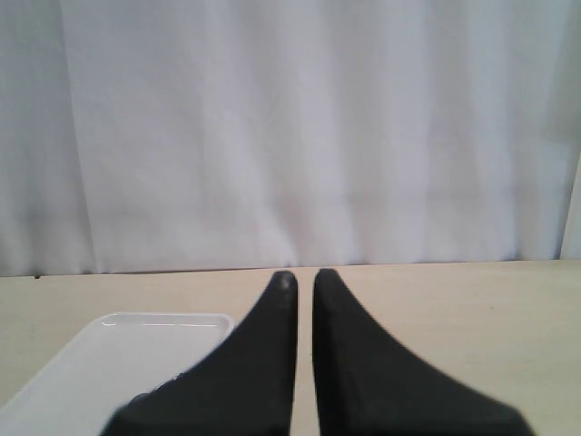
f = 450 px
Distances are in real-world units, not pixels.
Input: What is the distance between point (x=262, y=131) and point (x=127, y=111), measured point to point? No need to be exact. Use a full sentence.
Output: Point (x=127, y=111) lies at a distance from point (x=262, y=131) of about 8 in.
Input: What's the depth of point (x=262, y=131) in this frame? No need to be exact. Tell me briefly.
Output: The distance between the lens and point (x=262, y=131) is 26 in.
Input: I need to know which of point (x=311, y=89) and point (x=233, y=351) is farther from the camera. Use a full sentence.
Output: Measured from the camera, the farther of point (x=311, y=89) and point (x=233, y=351) is point (x=311, y=89).
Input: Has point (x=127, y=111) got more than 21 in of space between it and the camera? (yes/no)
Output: yes
